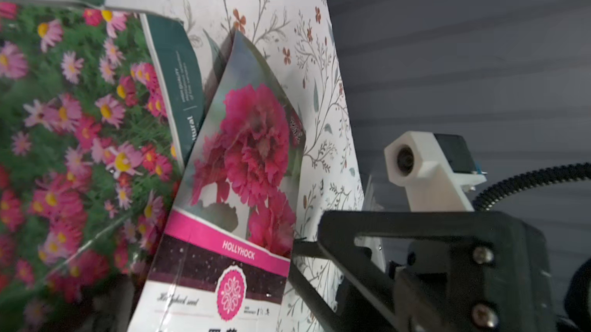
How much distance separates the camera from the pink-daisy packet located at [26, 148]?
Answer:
2.9 inches
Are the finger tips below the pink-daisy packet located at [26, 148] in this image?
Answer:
yes
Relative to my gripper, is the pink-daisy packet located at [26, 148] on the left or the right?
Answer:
left
